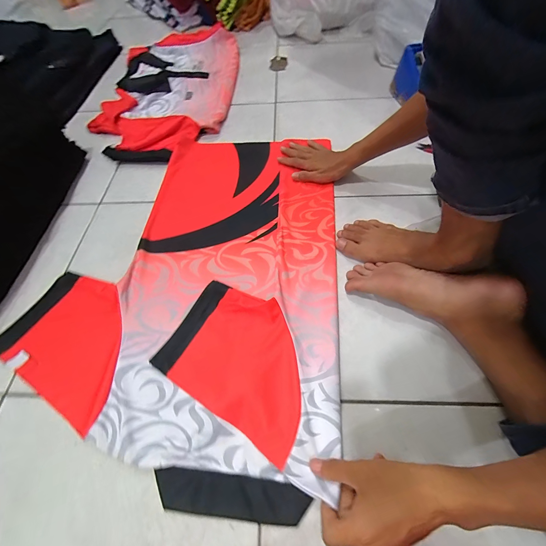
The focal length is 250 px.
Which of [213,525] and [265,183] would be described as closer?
[213,525]

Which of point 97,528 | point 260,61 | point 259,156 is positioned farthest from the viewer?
point 260,61

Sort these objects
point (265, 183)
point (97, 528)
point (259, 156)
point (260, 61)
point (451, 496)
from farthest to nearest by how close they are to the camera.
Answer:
point (260, 61)
point (259, 156)
point (265, 183)
point (97, 528)
point (451, 496)

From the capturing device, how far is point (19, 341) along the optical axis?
42.4 cm

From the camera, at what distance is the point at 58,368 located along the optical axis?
40.4 cm

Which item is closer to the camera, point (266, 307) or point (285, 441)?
point (285, 441)

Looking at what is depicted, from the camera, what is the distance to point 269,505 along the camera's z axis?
0.996 feet

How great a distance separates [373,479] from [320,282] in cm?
27.1

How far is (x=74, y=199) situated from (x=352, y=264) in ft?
2.12

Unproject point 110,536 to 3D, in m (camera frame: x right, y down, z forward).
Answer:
(-0.196, 0.318, 0.306)

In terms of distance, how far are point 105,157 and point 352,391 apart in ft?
2.58

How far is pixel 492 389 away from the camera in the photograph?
0.36 metres

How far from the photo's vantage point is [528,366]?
318 millimetres

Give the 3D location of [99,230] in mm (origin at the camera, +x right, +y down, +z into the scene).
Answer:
(-370, -91, 539)

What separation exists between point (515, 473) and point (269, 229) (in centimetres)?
46.2

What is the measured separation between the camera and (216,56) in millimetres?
890

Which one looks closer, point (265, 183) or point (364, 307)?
point (364, 307)

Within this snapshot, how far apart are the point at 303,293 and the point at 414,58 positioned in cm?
72.1

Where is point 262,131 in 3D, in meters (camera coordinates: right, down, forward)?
(-0.029, -0.385, 0.690)

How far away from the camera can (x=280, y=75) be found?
0.84 meters

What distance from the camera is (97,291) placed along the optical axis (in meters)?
0.46

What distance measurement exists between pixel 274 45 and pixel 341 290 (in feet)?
3.42

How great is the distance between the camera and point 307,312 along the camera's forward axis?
41.7cm
